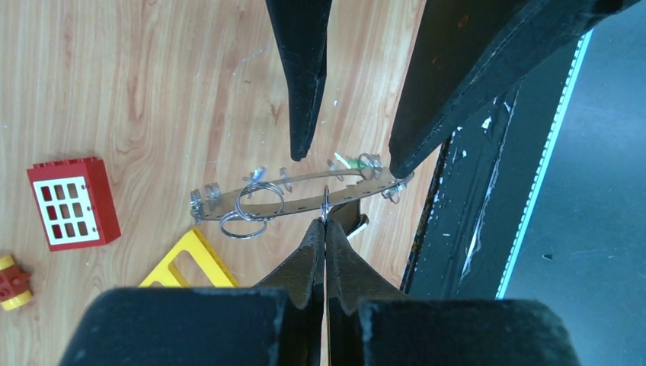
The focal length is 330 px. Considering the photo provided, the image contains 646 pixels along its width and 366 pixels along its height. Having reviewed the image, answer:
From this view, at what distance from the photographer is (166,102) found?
37.7cm

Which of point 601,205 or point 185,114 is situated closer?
point 185,114

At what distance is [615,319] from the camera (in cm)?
45.3

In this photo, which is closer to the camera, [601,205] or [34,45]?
[34,45]

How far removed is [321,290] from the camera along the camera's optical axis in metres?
0.08

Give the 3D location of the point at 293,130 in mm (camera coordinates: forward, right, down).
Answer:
(107, -11, -18)

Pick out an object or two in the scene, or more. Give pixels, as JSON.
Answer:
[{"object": "keyring", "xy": [327, 206]}]

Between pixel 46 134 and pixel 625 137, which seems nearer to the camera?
pixel 46 134

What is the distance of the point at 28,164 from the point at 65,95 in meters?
0.10

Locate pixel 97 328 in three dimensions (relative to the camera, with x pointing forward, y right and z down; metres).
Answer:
(0.031, -0.022, 0.014)

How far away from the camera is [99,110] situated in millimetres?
375

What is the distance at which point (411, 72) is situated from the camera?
121mm

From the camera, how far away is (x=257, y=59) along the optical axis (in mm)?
372

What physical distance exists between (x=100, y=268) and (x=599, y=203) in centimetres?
64.3

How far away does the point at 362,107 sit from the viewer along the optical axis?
0.39 metres

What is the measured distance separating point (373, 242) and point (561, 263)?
25.5cm

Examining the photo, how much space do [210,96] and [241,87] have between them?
1.48 inches

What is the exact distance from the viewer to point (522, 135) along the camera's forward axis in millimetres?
399
